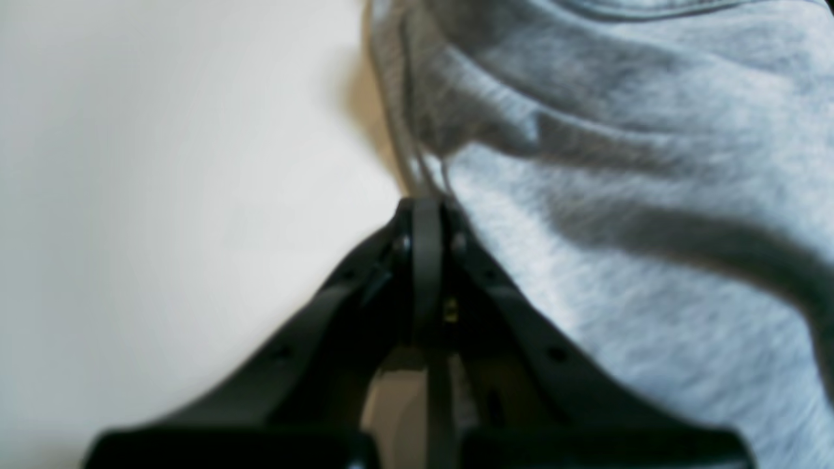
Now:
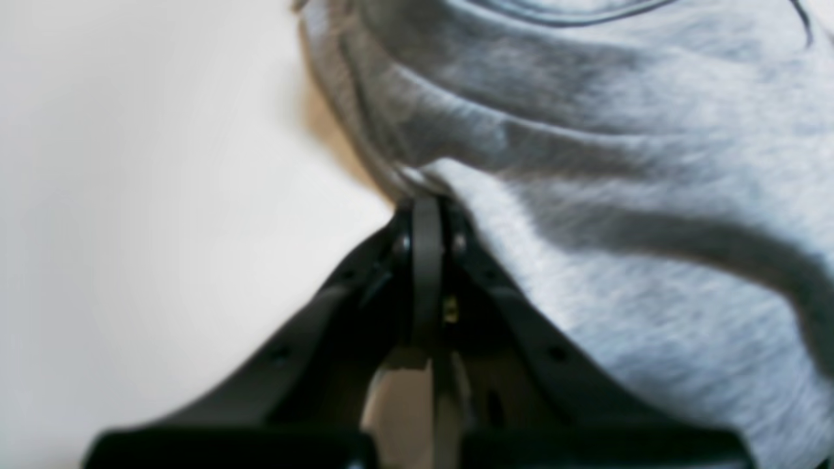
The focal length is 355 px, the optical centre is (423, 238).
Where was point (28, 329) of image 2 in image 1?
[226, 199]
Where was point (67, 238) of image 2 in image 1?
[259, 127]
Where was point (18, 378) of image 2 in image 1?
[216, 239]
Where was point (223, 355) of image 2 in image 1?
hidden
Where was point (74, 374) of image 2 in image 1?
[263, 242]
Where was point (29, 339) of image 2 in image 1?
[226, 208]
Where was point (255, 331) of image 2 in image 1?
hidden
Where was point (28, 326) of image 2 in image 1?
[226, 196]
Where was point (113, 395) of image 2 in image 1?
[295, 264]
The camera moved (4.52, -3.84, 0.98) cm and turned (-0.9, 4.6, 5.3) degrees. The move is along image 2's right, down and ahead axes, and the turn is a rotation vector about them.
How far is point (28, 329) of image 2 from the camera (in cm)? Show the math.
Same point in image 1: (226, 199)
Lens distortion: too large to triangulate
Estimated depth ≈ 11.2 cm
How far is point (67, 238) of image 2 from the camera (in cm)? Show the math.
Same point in image 1: (259, 127)
Lens distortion: small
Without the rotation = (259, 127) rotated by (0.9, -4.6, -5.3) degrees = (212, 134)
Disparity in x = 212 - 67 = 145 px
Pixels from centre = 212 - 423 = -211 px
Depth = (focal length * move right - pixels from centre * move ahead) / disparity = (355 * 4.52 - (-211) * 0.98) / 145 = (1604.6 - (-206.78)) / 145 = 1811.38 / 145 = 12.5 cm
